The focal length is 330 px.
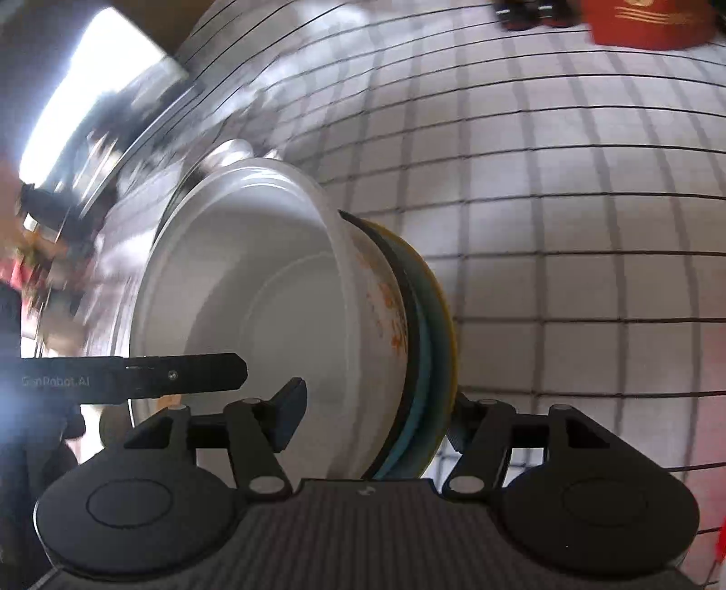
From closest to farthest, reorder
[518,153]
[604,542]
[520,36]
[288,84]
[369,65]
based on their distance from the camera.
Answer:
[604,542] → [518,153] → [520,36] → [369,65] → [288,84]

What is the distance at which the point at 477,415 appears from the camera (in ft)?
0.298

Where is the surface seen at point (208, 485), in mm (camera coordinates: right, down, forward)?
(-28, 31, 49)

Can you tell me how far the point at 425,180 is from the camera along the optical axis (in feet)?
0.738

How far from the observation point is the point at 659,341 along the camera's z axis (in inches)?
4.87

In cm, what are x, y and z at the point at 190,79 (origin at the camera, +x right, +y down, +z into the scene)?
(-21.7, -28.1, 31.1)

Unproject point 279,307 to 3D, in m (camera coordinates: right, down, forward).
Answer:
(-0.040, 0.000, 0.156)

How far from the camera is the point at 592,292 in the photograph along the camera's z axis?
0.150 m

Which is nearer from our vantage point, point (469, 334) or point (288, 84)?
point (469, 334)

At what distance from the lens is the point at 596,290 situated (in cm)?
14.9

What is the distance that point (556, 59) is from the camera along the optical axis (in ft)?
0.632

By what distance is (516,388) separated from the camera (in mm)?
159

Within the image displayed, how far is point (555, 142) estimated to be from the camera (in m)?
0.180

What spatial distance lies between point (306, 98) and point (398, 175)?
0.211 metres

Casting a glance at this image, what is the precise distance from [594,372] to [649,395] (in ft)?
0.113

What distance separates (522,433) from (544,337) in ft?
0.313

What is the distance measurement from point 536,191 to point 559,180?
0.017 m

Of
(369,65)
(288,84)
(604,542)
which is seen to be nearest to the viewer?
(604,542)

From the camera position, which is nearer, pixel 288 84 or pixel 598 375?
pixel 598 375

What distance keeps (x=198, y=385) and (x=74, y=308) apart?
3.053ft

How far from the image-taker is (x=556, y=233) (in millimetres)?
168

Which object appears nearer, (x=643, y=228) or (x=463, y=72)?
(x=643, y=228)

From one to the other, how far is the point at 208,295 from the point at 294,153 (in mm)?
222
